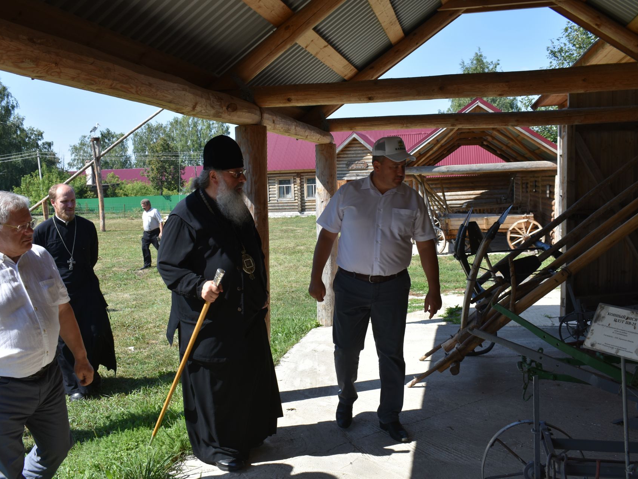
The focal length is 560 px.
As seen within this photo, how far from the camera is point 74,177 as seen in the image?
15676 millimetres

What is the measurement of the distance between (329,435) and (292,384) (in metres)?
1.15

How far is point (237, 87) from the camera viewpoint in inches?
197

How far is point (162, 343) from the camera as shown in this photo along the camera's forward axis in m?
7.46

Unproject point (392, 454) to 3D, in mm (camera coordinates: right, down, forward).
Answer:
(505, 1482, 3839)

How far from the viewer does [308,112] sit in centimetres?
718

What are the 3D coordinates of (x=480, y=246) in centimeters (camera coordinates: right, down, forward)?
(91, 4, 315)

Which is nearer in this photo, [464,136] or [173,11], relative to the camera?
[173,11]

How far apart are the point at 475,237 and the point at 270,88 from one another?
227 centimetres

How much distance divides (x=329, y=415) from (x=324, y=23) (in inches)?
148

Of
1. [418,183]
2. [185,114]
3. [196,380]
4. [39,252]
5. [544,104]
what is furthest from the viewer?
[418,183]

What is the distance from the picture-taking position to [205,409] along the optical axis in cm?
360

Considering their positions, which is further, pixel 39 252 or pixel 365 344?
pixel 365 344

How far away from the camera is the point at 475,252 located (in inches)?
177

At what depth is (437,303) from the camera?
13.5 feet

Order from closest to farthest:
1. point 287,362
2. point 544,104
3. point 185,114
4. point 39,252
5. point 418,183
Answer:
point 39,252, point 185,114, point 287,362, point 544,104, point 418,183

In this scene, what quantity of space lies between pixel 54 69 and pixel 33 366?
59.3 inches

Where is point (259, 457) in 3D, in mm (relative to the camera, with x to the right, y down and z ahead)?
(-410, 1502, 3852)

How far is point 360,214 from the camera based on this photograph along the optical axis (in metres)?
4.03

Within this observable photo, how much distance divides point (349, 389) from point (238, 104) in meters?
2.49

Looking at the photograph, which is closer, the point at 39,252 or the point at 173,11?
the point at 39,252

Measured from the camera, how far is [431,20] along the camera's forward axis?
7.19m

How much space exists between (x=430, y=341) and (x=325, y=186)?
2495 mm
